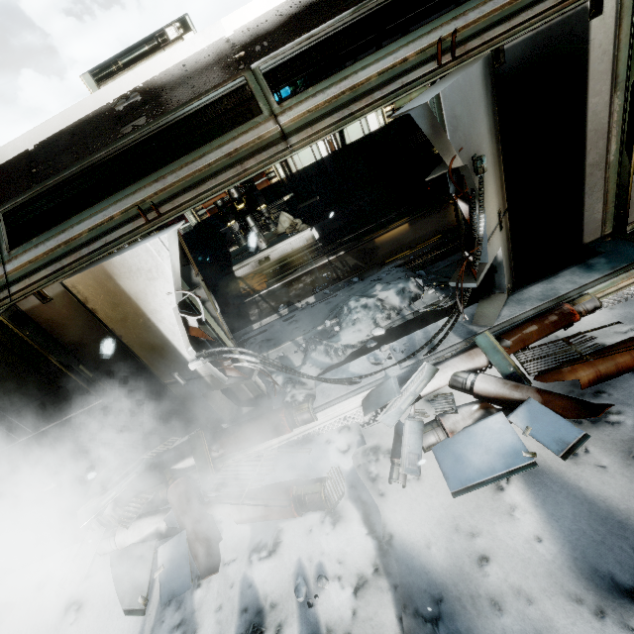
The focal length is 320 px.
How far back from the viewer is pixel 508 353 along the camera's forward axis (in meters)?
3.69

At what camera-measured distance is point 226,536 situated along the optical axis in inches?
139

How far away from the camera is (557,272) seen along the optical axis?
4.21 meters

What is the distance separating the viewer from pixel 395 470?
3.21 metres

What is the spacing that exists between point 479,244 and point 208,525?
4.30 metres

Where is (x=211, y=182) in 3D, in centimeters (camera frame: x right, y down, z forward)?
(-114, -146, 344)

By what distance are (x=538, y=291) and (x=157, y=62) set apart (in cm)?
653

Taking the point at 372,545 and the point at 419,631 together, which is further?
the point at 372,545

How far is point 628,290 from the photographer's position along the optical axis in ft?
12.3

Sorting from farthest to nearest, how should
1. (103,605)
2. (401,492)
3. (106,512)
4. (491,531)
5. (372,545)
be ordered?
(106,512)
(103,605)
(401,492)
(372,545)
(491,531)

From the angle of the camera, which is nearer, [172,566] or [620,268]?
[172,566]

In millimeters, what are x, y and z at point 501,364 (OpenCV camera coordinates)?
(2093, 533, 3592)

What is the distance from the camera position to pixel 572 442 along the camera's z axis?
2.74m

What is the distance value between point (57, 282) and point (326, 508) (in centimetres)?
378

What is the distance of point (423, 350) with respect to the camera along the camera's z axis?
415 cm

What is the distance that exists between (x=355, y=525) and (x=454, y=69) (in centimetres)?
460

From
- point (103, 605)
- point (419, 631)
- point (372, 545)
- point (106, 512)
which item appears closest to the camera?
point (419, 631)

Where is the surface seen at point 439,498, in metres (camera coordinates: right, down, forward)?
(1.20, 1.79, 3.12)

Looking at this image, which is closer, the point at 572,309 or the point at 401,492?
the point at 401,492

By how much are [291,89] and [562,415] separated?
995 centimetres

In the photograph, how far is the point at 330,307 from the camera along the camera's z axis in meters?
6.63

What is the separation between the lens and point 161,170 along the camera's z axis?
3578 mm

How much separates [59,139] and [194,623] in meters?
6.58
